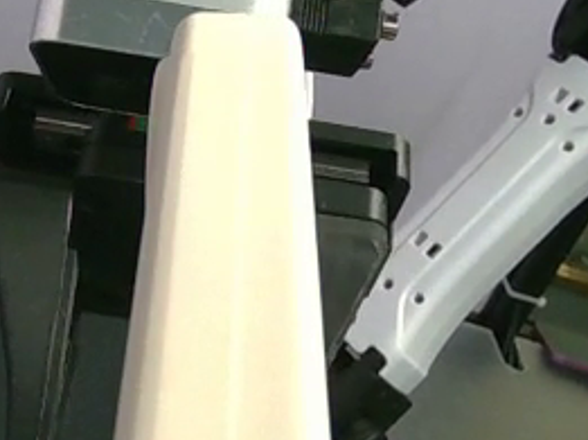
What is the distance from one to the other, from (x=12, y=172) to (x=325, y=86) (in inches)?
22.81

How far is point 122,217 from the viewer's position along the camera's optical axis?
199 millimetres

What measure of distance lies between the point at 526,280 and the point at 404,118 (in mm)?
186

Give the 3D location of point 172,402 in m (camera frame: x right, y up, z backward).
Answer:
(-0.009, -0.014, -0.067)

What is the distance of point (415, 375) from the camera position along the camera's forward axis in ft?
1.57

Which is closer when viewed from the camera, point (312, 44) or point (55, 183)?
point (312, 44)

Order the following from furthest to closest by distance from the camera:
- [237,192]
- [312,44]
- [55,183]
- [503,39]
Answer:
[503,39] → [55,183] → [312,44] → [237,192]

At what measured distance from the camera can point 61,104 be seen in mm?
208

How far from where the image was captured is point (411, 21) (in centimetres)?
73.5

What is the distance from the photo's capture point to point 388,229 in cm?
20.6

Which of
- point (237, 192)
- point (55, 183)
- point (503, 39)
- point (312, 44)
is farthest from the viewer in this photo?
point (503, 39)

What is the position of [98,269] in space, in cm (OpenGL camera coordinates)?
(-4.7, -1.2, -20.9)

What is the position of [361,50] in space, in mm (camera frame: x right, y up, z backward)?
(12, 31, -161)

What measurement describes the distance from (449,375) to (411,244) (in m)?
0.32

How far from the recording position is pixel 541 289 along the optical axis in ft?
2.70

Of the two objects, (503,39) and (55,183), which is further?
(503,39)

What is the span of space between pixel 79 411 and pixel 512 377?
1.343 feet

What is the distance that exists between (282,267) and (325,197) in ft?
0.41

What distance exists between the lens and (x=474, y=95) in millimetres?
773

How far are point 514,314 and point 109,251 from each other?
2.246 feet

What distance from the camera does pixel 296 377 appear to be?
0.07 m

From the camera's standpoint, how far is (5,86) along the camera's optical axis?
204 millimetres

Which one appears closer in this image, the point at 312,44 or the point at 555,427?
the point at 312,44
